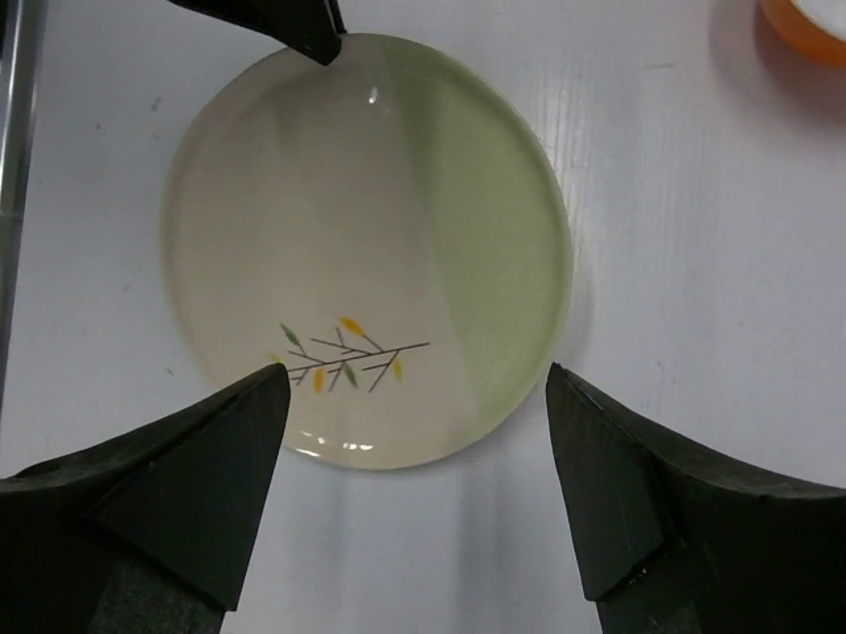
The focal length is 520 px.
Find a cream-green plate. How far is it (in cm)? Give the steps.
Pixel: (365, 234)
Edge pixels: (326, 68), (415, 464)
Apparent span = √((415 − 326)² + (464 − 68)²) = 406 px
Actual span ≈ 20.2 cm
Depth = focal length × actual span ÷ apparent span = 520 × 20.2 ÷ 406 = 25.9 cm
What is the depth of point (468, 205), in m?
0.259
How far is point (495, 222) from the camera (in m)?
0.257
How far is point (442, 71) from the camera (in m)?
0.231
